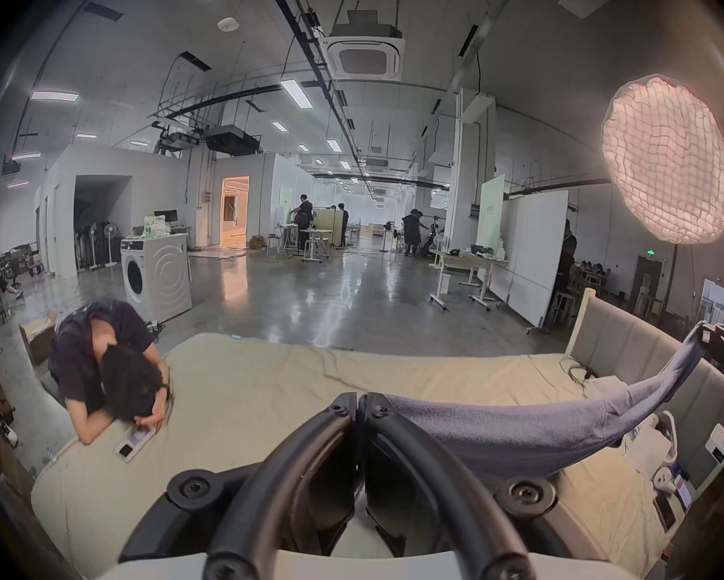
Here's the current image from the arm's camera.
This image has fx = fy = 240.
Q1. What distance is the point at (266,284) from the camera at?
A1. 3.49 m.

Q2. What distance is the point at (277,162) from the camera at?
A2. 6.17 m.

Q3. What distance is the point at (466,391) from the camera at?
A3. 0.74 m.

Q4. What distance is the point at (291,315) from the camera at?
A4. 2.47 m.

